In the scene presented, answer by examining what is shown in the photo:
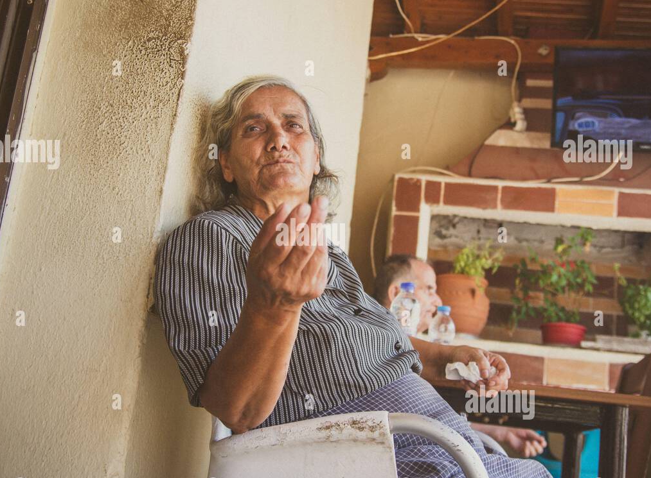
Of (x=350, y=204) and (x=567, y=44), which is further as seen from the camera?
(x=567, y=44)

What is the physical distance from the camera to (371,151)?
4.10m

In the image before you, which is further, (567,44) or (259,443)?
(567,44)

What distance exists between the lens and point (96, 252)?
1.13 metres

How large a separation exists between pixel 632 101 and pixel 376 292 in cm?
195

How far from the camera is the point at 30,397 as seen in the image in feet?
3.54

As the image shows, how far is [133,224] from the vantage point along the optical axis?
1.13 m

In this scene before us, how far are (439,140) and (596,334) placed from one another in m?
1.39

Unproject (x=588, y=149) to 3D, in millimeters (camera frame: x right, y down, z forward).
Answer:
(1351, -461, 3596)

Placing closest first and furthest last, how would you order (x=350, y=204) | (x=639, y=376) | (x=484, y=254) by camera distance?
(x=639, y=376), (x=350, y=204), (x=484, y=254)

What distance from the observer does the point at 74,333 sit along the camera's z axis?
1.09 m

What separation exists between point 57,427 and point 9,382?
0.12 m

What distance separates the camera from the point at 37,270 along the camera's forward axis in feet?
3.72

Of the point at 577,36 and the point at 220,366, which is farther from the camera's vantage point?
the point at 577,36

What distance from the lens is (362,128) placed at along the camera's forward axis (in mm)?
4172

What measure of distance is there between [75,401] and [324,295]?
0.47m

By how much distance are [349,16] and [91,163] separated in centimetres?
145

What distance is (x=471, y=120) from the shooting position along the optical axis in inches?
159

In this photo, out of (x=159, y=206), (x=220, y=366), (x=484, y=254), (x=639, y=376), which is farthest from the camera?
(x=484, y=254)

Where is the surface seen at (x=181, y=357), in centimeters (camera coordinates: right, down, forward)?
(-21, 17, 98)

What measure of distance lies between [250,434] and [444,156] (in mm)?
3216

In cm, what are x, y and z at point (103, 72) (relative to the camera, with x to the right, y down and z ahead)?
(-40, -30, 124)

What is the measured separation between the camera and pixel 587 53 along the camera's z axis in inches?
143
